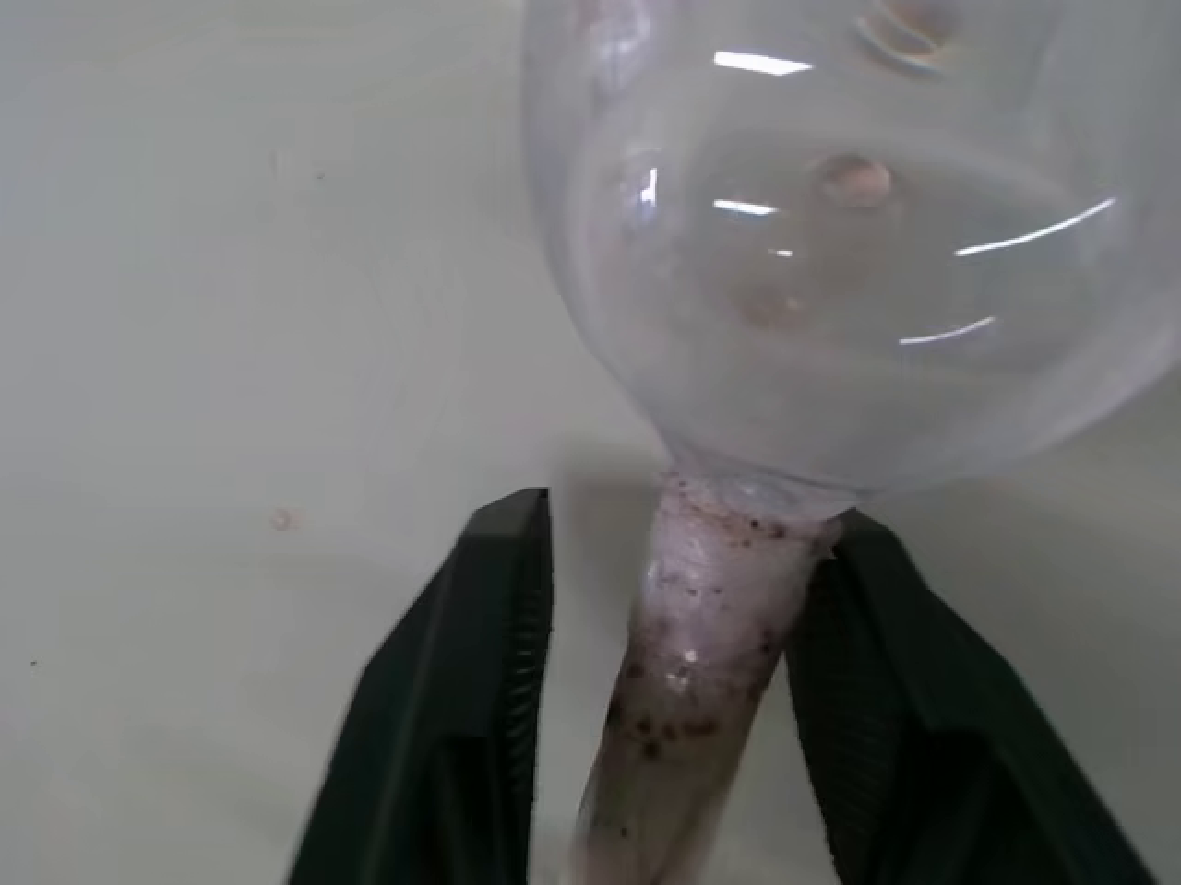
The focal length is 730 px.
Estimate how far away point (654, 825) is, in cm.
7.9
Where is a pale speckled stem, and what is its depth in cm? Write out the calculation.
Position in the image: (720, 603)
Opposite edges: (619, 677), (752, 720)
Size in the image = sqrt((752 - 619)**2 + (720 - 677)**2) = 140 px
True size ~ 1.5 cm
Distance from the camera = focal length * true size / size in the image = 730 * 1.5 / 140 = 7.8 cm
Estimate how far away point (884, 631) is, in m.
0.069
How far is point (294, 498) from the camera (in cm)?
12.7
